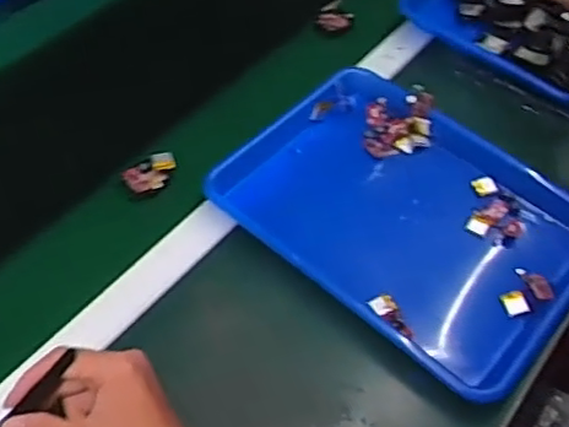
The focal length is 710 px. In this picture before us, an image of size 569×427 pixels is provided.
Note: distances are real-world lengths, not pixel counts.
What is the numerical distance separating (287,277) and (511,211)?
244 mm

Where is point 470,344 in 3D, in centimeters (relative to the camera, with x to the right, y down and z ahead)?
(16.3, 11.5, 61.4)

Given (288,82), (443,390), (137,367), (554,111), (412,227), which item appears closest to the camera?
(137,367)

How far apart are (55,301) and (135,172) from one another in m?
0.149

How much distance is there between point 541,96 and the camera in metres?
0.774

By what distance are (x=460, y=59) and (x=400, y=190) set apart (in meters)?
0.212

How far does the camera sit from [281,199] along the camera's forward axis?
2.210 feet

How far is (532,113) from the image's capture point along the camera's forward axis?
0.785 metres

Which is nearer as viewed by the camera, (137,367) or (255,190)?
(137,367)

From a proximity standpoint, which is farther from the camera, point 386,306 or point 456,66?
point 456,66

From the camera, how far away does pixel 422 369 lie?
0.575 metres

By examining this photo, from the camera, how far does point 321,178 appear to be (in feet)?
2.299

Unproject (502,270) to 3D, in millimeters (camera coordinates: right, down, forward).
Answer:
(201, 53, 646)

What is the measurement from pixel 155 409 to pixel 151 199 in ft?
0.824

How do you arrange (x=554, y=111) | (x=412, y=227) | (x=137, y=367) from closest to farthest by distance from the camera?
(x=137, y=367), (x=412, y=227), (x=554, y=111)

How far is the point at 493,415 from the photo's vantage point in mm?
579

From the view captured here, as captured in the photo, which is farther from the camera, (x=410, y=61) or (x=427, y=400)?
(x=410, y=61)

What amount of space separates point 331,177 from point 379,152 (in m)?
0.066

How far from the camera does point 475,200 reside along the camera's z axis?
692 mm

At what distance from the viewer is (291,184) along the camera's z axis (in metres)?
0.692

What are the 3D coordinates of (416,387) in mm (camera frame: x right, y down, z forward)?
(111, 146, 591)

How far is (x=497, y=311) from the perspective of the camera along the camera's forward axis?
0.626m
